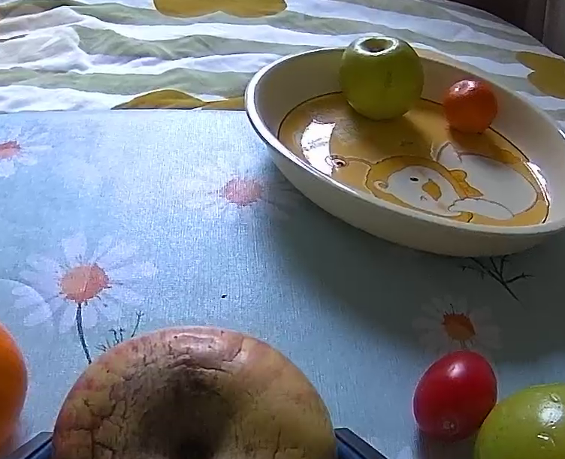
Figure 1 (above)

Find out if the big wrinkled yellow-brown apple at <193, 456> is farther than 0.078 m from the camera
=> Yes.
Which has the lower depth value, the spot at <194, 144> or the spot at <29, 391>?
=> spot at <29, 391>
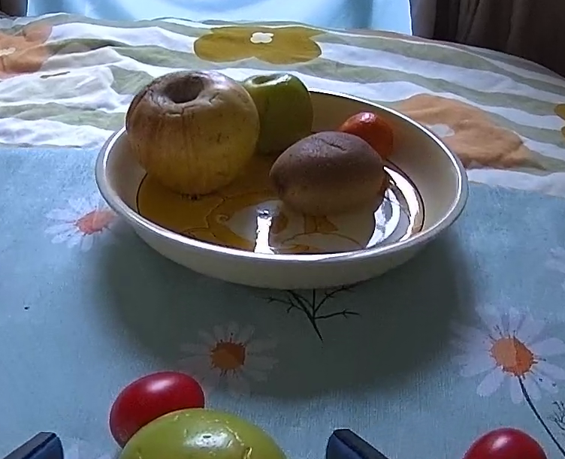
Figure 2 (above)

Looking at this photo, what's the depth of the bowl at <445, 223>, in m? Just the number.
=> 0.253
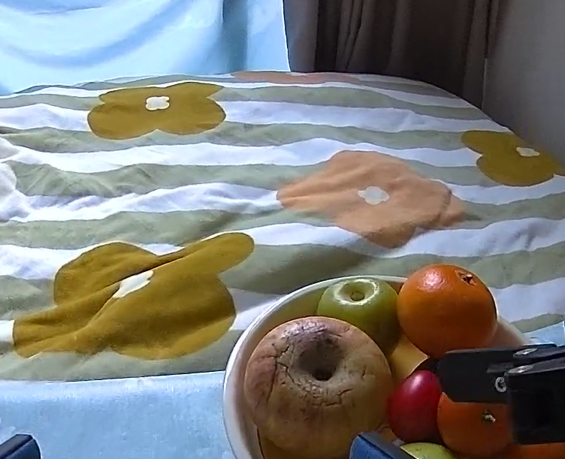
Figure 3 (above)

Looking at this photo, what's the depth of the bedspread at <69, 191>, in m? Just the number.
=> 0.840
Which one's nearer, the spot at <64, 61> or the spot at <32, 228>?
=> spot at <32, 228>
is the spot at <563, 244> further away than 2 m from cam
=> No.
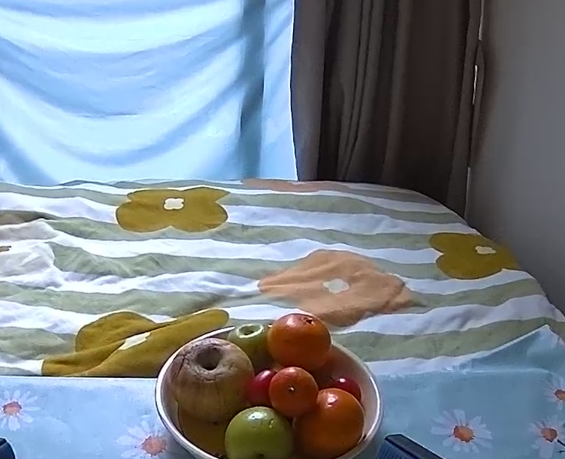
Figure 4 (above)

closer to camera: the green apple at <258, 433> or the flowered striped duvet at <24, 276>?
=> green apple
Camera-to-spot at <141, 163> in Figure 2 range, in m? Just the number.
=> 0.294
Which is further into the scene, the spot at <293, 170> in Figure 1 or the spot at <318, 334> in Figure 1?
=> spot at <293, 170> in Figure 1
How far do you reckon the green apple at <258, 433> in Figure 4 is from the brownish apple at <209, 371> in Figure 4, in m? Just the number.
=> 0.073
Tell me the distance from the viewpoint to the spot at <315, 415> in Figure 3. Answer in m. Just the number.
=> 0.243
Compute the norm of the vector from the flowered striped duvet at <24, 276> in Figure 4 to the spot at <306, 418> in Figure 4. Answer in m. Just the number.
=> 0.808
